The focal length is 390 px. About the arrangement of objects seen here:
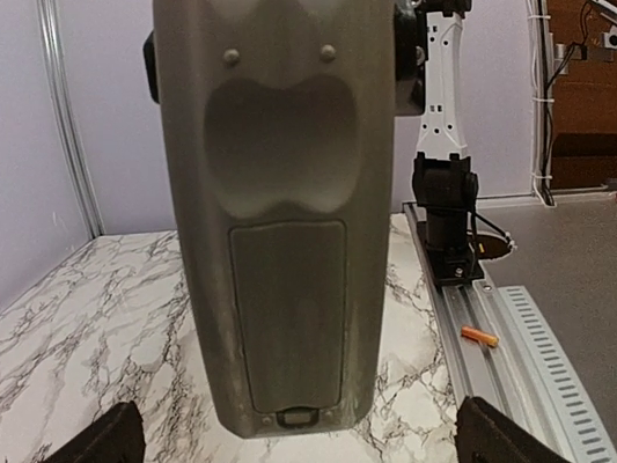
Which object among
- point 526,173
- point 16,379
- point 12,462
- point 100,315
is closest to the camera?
point 12,462

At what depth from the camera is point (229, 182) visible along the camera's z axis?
0.253ft

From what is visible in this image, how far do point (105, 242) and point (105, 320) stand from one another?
1.158 feet

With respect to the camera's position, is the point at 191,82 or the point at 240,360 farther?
the point at 240,360

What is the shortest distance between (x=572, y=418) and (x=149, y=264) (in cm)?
66.3

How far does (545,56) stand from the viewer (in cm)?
59.1

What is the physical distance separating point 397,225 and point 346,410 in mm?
606

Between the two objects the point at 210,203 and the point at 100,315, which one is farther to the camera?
the point at 100,315

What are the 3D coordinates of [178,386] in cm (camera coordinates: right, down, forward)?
(-13.5, 16.3, 37.4)

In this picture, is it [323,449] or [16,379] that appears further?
[16,379]

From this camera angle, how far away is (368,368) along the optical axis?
0.332 feet

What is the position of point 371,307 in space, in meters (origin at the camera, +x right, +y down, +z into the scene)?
(0.015, 0.018, 0.093)

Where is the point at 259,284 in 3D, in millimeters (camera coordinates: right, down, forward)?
(-11, 12, 86)

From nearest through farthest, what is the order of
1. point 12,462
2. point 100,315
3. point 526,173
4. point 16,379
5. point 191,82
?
point 191,82, point 12,462, point 16,379, point 100,315, point 526,173

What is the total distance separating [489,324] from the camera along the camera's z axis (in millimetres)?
398

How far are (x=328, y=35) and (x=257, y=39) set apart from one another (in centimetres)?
1.3

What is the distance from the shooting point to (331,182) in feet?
0.26

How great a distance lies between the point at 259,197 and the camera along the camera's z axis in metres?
0.08

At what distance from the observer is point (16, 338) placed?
467mm

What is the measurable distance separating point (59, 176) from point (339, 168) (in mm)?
899

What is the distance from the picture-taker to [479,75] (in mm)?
649

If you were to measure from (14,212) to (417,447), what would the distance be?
787 mm

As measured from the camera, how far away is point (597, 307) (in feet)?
1.24
